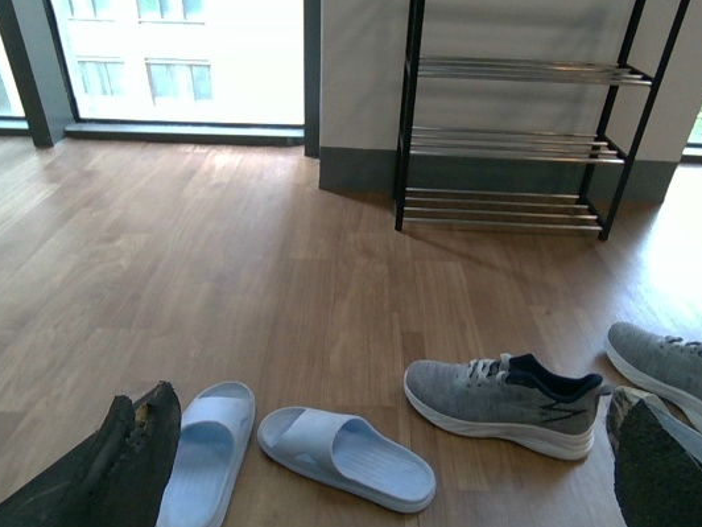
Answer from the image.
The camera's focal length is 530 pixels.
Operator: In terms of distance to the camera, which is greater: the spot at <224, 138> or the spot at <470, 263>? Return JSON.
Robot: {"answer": "spot at <224, 138>"}
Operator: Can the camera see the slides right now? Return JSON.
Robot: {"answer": true}
